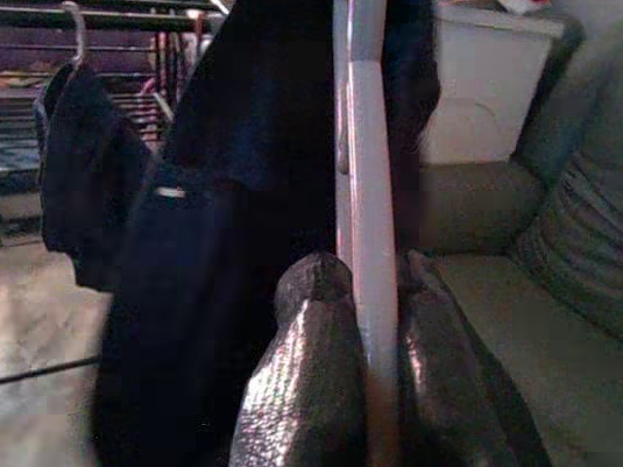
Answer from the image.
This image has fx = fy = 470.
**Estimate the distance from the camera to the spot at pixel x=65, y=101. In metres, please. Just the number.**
0.527

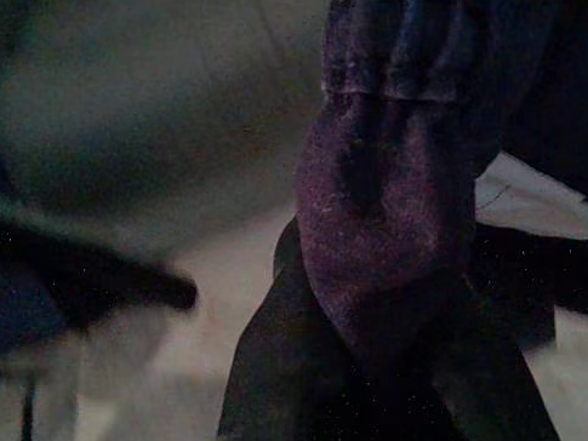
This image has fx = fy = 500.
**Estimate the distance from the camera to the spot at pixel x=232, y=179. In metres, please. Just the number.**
0.673

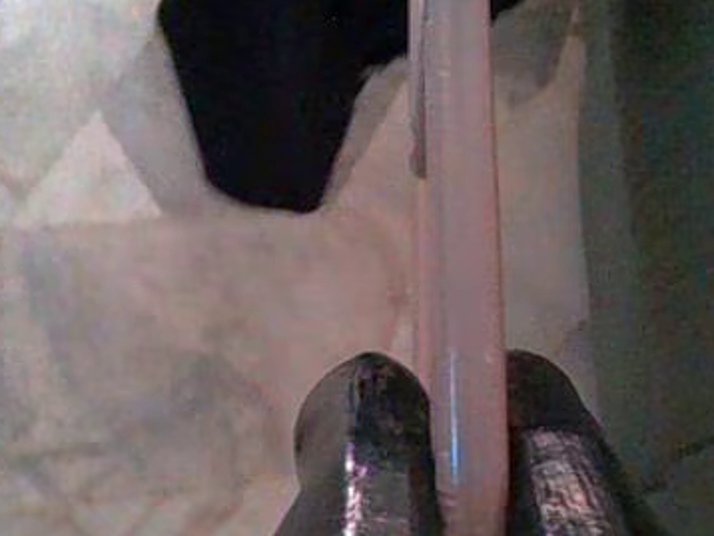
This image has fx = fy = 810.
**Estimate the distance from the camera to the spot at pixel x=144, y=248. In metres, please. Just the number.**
0.847

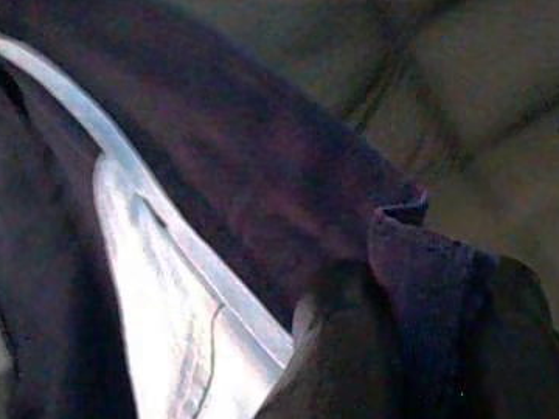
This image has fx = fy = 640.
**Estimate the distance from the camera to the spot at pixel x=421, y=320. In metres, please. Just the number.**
0.073

